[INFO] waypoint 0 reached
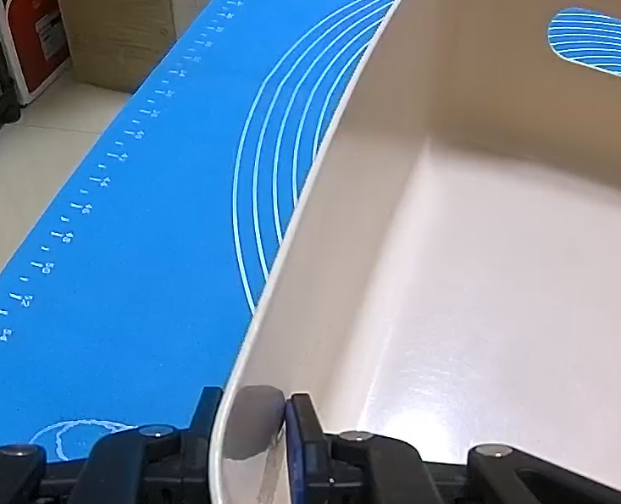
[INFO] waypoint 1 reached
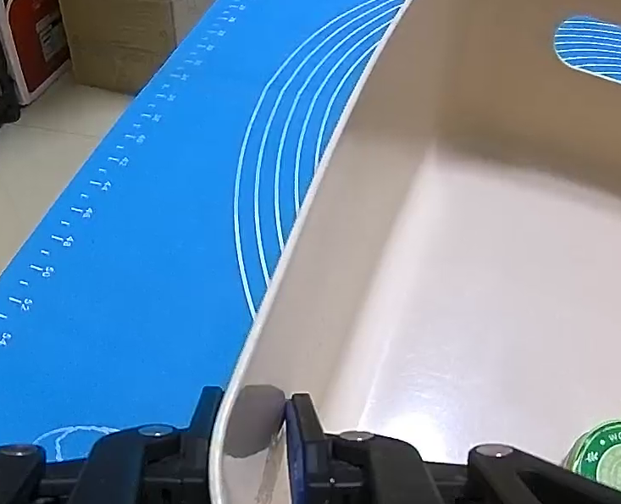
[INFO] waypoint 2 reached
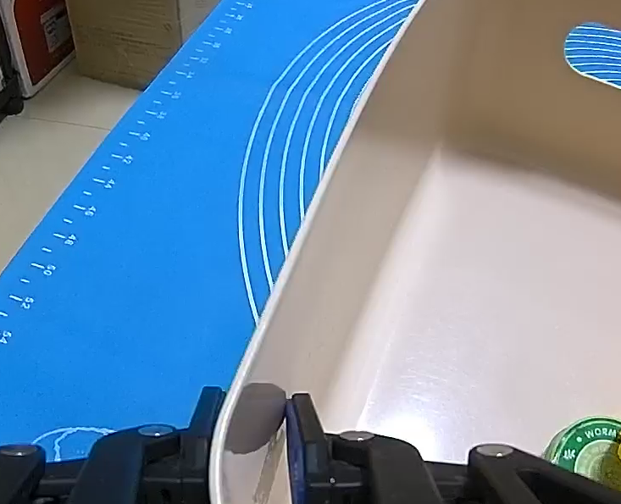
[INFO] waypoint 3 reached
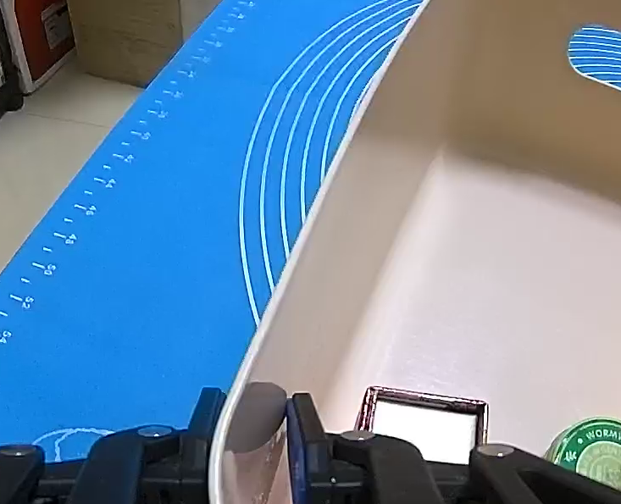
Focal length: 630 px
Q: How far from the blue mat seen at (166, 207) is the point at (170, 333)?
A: 70 millimetres
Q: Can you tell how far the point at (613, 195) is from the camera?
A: 312 millimetres
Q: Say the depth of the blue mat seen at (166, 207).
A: 294 millimetres
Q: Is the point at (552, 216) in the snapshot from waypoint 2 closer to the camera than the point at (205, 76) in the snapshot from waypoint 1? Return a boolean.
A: true
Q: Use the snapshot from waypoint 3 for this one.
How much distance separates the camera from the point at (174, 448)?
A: 104 millimetres
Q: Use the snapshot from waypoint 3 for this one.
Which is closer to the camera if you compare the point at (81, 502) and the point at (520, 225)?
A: the point at (81, 502)
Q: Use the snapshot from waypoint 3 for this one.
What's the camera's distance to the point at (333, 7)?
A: 424 millimetres
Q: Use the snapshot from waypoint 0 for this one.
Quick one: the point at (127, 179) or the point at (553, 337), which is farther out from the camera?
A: the point at (127, 179)
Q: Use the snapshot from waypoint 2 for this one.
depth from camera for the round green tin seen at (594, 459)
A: 201 millimetres
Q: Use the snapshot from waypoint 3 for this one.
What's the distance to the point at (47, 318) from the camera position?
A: 249 millimetres
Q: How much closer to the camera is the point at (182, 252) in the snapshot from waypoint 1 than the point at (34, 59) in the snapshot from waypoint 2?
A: 743 millimetres
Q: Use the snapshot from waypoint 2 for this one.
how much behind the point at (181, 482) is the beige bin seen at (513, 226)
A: 205 millimetres
